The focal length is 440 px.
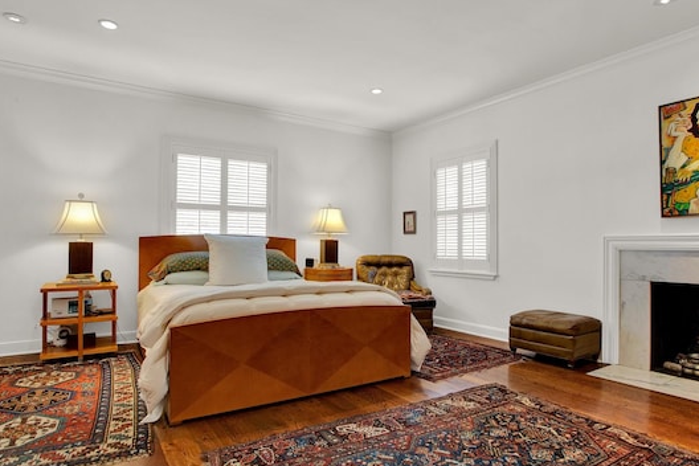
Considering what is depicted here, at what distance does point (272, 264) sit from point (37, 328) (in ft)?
7.16

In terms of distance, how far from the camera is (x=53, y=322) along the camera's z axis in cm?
374

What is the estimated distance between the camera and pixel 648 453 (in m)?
1.99

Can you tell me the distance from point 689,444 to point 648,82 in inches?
107

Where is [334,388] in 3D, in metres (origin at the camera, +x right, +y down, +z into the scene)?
(-0.10, 1.06, 2.94)

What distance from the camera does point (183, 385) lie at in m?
2.46

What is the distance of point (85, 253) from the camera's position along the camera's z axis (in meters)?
4.12

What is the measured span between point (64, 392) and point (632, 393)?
385 centimetres

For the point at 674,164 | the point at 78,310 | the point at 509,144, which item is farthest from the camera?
the point at 509,144

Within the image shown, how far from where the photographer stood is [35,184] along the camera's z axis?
4168mm

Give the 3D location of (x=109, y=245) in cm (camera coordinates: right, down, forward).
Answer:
(-236, 13, 444)

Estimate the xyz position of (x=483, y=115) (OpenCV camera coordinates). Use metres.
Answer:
(1.51, -1.30, 4.84)

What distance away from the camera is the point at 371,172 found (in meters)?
6.09

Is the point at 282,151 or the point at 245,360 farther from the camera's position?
the point at 282,151

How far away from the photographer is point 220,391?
2.56 metres

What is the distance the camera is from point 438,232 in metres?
5.40

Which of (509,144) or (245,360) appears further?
(509,144)

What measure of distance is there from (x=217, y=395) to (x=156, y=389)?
1.07ft

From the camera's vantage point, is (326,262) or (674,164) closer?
(674,164)

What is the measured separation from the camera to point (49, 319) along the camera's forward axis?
3784mm

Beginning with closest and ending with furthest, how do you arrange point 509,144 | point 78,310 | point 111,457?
point 111,457, point 78,310, point 509,144

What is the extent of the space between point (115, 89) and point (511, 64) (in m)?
3.80

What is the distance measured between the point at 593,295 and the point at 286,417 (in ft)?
9.32
